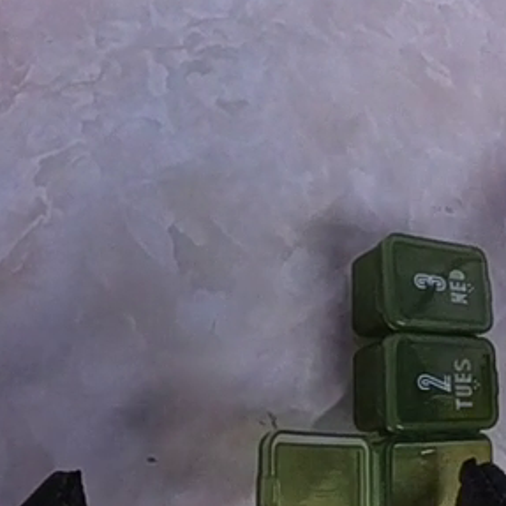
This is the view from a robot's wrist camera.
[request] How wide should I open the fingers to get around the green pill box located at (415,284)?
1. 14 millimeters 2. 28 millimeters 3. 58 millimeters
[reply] 2. 28 millimeters
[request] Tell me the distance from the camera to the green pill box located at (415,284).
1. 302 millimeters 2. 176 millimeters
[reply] 2. 176 millimeters
